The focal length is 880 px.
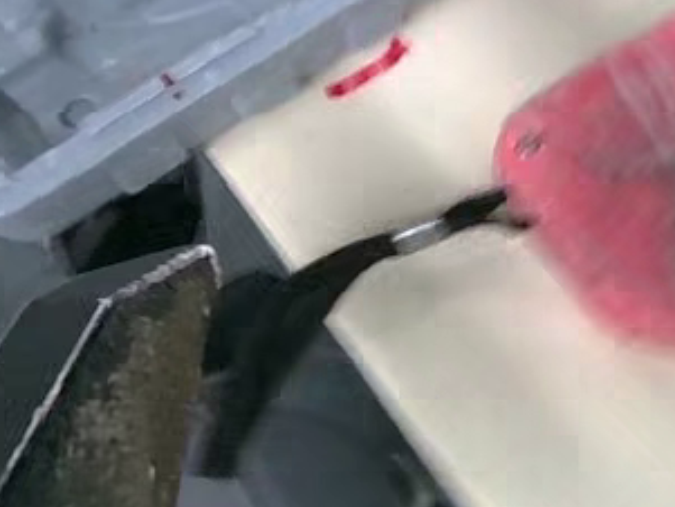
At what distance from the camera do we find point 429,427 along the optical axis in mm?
157

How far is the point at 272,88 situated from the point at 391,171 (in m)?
0.028

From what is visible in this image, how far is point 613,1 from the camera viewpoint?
0.598 ft

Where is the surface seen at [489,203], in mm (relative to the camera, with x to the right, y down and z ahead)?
(28, -9, 159)

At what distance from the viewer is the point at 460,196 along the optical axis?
17.2cm

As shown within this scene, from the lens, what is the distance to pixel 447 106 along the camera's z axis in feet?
0.586

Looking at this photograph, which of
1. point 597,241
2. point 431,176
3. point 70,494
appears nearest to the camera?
point 70,494

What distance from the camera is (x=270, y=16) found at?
0.538 feet

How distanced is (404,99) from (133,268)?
0.103m

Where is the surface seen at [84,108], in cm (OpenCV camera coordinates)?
(-5.0, -2.9, 18.0)

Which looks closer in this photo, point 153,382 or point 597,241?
point 153,382

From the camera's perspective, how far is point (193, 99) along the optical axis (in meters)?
0.160

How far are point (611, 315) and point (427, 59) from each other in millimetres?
69

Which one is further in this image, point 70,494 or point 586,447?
point 586,447

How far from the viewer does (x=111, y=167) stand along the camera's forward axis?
161 millimetres

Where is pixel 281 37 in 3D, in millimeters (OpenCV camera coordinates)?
(-10, -40, 162)

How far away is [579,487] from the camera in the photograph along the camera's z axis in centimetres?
15.0

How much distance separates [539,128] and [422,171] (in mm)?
28

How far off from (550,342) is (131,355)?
100 mm

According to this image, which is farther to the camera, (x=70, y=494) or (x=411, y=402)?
(x=411, y=402)

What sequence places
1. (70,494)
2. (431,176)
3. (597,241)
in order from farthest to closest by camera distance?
(431,176) > (597,241) > (70,494)

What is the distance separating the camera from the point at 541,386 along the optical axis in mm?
157
